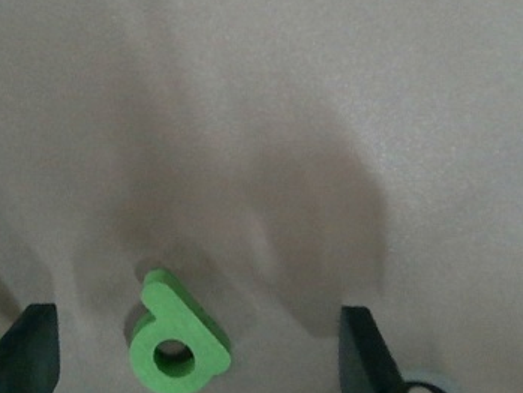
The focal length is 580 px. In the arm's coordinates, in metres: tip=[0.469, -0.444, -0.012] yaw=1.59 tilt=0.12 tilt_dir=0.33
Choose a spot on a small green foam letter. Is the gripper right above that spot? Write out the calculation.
Small green foam letter: pixel (176, 341)
Going straight down, the gripper lands at: (197, 349)
Error right in the image ~ -0.006 m
Error up in the image ~ 0.005 m
Image right, in the arm's axes = (cos(yaw), sin(yaw)) = (cos(1.59), sin(1.59)) = (-0.019, 1.000)
Image up, in the arm's axes = (-sin(yaw), cos(yaw)) = (-1.000, -0.019)
Move = error right * image right + error up * image up = -0.006 * (-0.019, 1.000) + 0.005 * (-1.000, -0.019) = (-0.005, -0.006) m
New position = tip + move = (0.469, -0.444) + (-0.005, -0.006) = (0.464, -0.450) m
Distance to move = sqrt((-0.005)**2 + (-0.006)**2) = 0.008 m
Lined up (within 0.02 m)? 0.008 < 0.02, so yes
